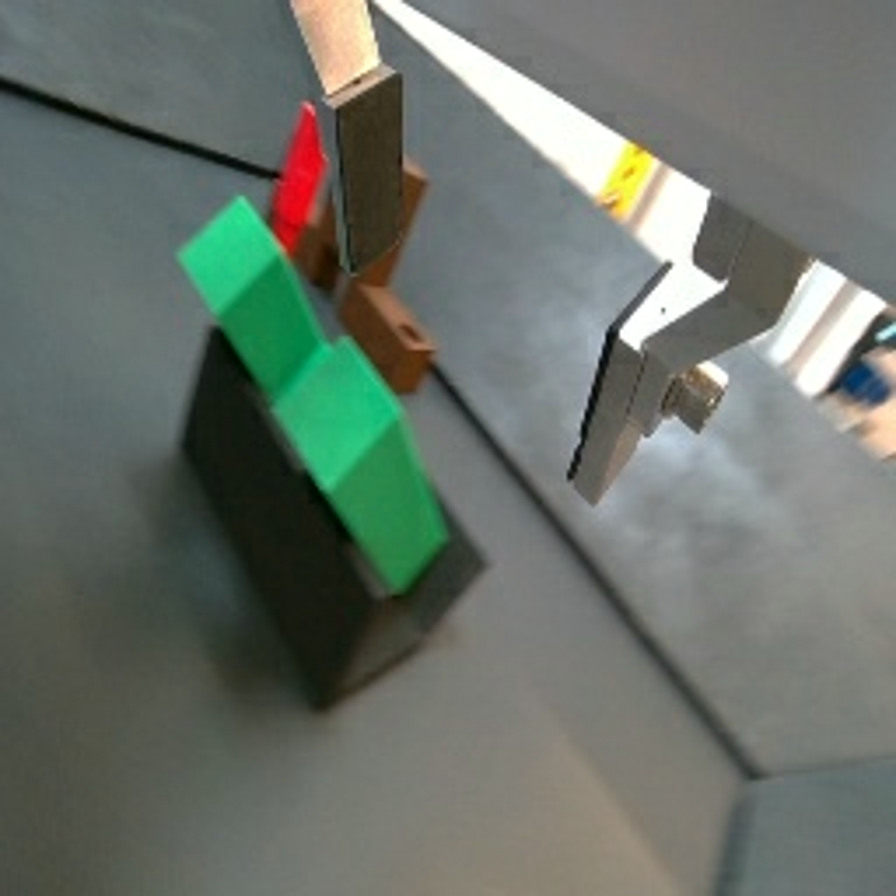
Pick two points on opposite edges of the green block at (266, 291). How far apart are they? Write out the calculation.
Physical size ~ 3.0 cm
Endpoints: (220, 320), (294, 274)
Size in pixels = sqrt((294 - 220)**2 + (320 - 274)**2) = 87 px
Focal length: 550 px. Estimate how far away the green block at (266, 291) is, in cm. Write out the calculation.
Distance from the camera = focal length * physical size / size in pixels = 550 * 3.0 / 87 = 19.0 cm
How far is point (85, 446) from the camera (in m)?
0.222
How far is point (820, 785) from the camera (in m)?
0.302
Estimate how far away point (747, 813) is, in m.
0.295
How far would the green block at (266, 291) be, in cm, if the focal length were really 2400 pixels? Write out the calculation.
Distance from the camera = focal length * physical size / size in pixels = 2400 * 3.0 / 87 = 82.8 cm
